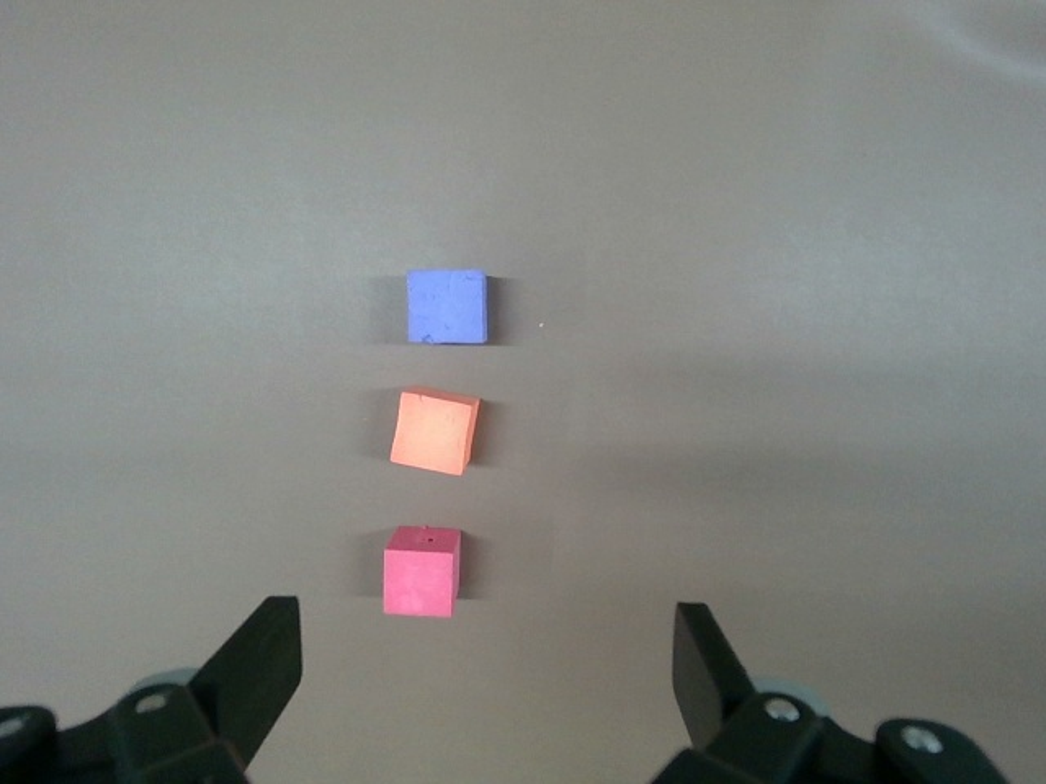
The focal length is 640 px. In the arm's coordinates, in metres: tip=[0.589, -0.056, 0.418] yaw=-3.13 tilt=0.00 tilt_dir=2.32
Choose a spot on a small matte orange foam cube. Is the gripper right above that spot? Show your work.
Small matte orange foam cube: at (437, 420)
Spot straight below the gripper: (516, 424)
Gap right in the image ≈ -0.065 m
Gap up in the image ≈ 0.013 m
Image right, in the arm's axes = (cos(yaw), sin(yaw)) = (cos(-3.13), sin(-3.13)) = (-1.000, -0.012)
Image up, in the arm's axes = (-sin(yaw), cos(yaw)) = (0.012, -1.000)
Move = gap right * image right + gap up * image up = -0.065 * (-1.000, -0.012) + 0.013 * (0.012, -1.000) = (0.065, -0.012) m
Target = tip + move = (0.589, -0.056) + (0.065, -0.012) = (0.654, -0.068) m
Length of the move = sqrt(0.065^2 + (-0.012)^2) = 0.066 m
Lined up (within 0.02 m)? 0.066 >= 0.02, so no
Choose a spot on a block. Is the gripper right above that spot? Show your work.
Block: at (445, 298)
Spot straight below the gripper: (516, 424)
Gap right in the image ≈ -0.054 m
Gap up in the image ≈ 0.113 m
Image right, in the arm's axes = (cos(yaw), sin(yaw)) = (cos(-3.13), sin(-3.13)) = (-1.000, -0.012)
Image up, in the arm's axes = (-sin(yaw), cos(yaw)) = (0.012, -1.000)
Move = gap right * image right + gap up * image up = -0.054 * (-1.000, -0.012) + 0.113 * (0.012, -1.000) = (0.055, -0.112) m
Target = tip + move = (0.589, -0.056) + (0.055, -0.112) = (0.644, -0.168) m
Length of the move = sqrt(0.055^2 + (-0.112)^2) = 0.125 m
Lined up (within 0.02 m)? 0.125 >= 0.02, so no
